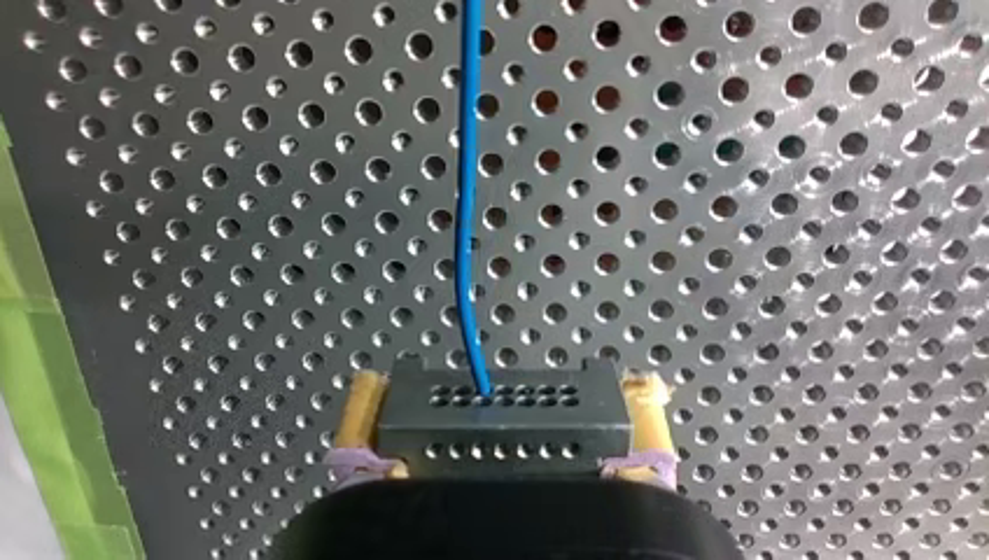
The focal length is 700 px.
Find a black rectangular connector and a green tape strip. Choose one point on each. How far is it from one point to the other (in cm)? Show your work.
Black rectangular connector: pixel (502, 430), depth ≈ 11.3 cm
Green tape strip: pixel (47, 386), depth ≈ 30.5 cm
Gap across the image ≈ 19.6 cm
Depth gap = 30.5 - 11.3 = 19.2 cm
Straight-line distance = √(gap across the image² + depth gap²) = √(19.6² + 19.2²) = 27.4 cm
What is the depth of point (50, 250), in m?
0.27
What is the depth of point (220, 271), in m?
0.27
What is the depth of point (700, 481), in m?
0.30
